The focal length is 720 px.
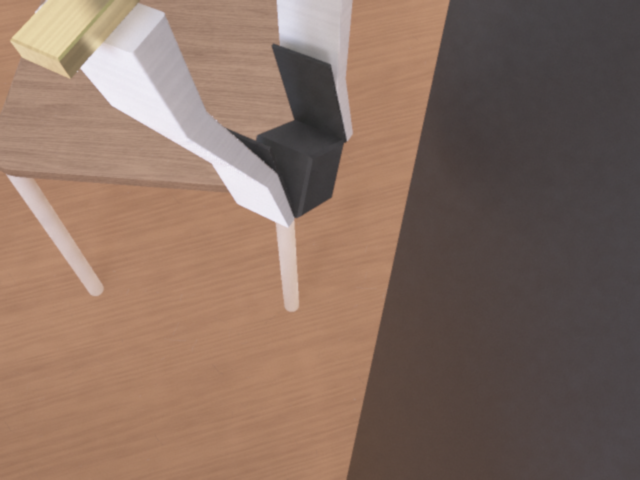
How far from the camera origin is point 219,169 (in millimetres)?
238

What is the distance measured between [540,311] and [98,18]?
12.8 centimetres

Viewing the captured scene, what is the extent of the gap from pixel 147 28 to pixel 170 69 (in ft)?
0.04

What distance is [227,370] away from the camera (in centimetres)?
132.4

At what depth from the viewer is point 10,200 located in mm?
1489

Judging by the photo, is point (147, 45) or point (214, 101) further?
point (214, 101)

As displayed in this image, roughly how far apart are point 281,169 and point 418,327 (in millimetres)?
111

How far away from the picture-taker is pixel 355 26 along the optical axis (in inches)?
67.45

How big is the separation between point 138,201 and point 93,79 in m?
1.35

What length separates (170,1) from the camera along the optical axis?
112.3 centimetres

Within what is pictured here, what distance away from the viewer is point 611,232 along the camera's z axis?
0.14 metres

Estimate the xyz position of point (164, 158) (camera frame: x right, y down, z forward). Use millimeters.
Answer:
(-213, -111, 988)

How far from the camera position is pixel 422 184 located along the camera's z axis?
0.26m

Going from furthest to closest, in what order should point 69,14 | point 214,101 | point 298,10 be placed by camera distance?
point 214,101
point 298,10
point 69,14

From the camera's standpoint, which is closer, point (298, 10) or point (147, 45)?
point (147, 45)

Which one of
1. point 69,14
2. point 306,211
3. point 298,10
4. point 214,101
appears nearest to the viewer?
point 69,14

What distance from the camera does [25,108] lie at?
1.03m

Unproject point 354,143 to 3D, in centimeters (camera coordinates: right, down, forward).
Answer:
(7.4, -20.8, 155.8)

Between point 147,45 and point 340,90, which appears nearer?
point 147,45

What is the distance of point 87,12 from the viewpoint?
14.6 centimetres

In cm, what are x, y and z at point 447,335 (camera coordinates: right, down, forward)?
(5.0, 3.7, 28.1)
